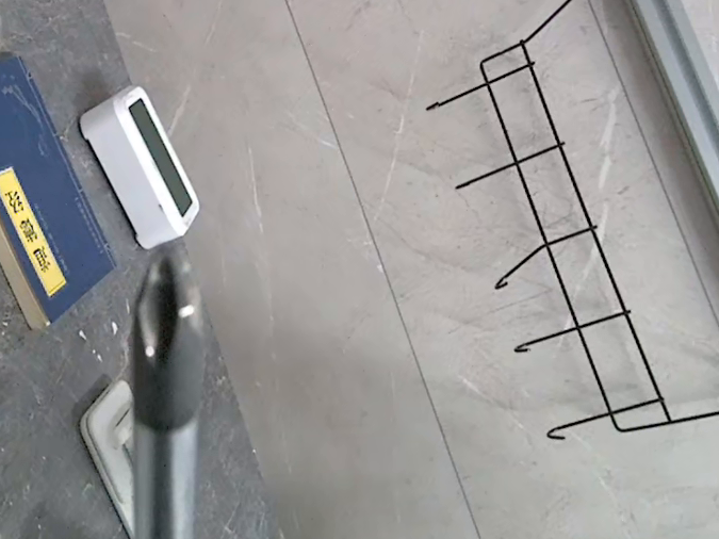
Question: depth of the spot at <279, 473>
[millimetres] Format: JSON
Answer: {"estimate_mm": 829}

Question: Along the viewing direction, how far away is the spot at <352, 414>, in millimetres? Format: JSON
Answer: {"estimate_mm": 807}

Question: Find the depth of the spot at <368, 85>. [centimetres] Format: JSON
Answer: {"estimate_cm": 76.2}

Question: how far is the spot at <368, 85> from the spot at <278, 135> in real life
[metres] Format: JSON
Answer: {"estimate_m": 0.106}

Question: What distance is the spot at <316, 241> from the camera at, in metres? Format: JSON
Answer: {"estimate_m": 0.791}

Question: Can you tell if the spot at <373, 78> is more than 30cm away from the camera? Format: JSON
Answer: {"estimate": true}

